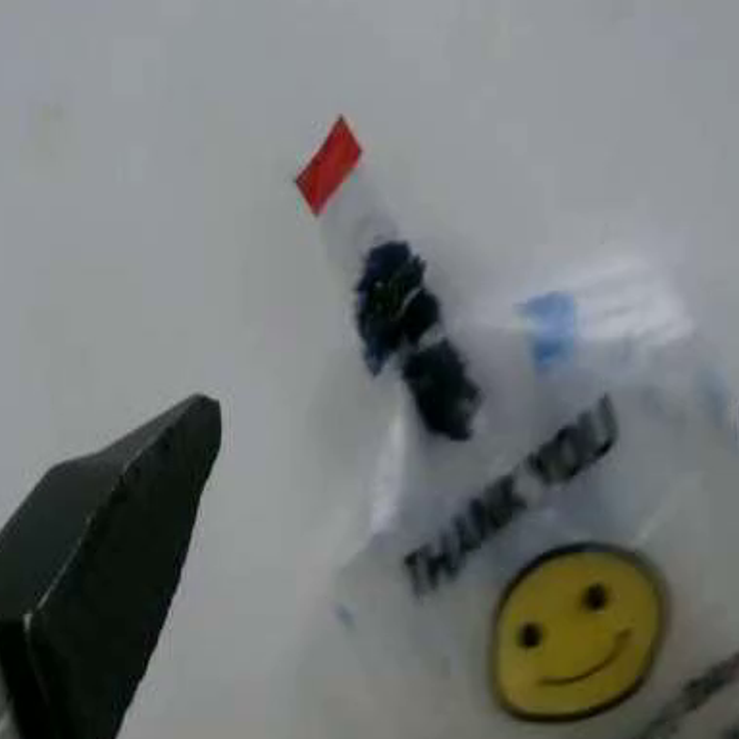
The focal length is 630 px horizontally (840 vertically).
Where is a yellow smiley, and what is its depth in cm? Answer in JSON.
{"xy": [580, 618], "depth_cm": 41.3}
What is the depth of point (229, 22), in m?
0.435
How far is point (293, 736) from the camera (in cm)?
55.8
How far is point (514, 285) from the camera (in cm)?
40.7
